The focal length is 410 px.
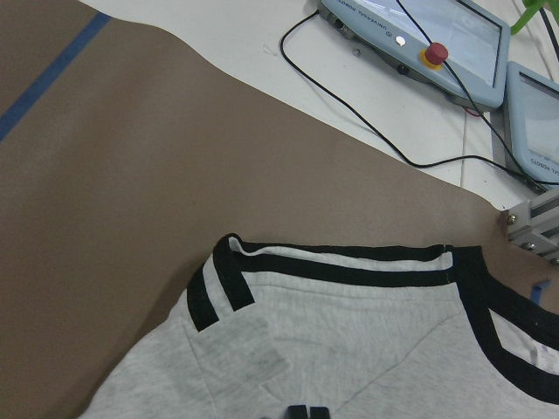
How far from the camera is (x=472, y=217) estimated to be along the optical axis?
344 millimetres

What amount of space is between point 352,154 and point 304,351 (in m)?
0.16

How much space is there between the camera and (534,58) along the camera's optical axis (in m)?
0.73

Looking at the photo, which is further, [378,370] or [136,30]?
[136,30]

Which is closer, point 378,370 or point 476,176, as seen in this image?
point 378,370

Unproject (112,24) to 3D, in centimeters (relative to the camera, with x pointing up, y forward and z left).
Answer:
(14.0, 30.2, 12.5)

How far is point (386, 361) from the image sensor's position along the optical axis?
259mm

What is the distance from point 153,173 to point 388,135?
337 mm

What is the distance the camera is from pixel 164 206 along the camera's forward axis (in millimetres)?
254

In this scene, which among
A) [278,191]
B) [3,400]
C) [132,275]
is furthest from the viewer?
[278,191]

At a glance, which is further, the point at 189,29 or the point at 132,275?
the point at 189,29

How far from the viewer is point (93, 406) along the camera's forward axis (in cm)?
18.7

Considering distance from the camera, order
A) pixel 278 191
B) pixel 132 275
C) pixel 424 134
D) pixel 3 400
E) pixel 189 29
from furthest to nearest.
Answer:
pixel 424 134 > pixel 189 29 > pixel 278 191 > pixel 132 275 > pixel 3 400

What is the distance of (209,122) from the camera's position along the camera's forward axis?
294mm

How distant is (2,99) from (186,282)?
6.29 inches

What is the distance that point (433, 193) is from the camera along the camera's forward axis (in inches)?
13.43

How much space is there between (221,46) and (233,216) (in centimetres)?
29.0

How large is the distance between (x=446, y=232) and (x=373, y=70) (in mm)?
308

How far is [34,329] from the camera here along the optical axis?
0.20m

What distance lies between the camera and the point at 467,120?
0.58m

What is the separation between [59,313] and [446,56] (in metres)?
0.53

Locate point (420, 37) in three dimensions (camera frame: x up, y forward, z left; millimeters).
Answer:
(243, 566, -196)

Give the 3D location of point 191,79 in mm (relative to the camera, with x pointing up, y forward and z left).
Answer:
(99, 304, 66)
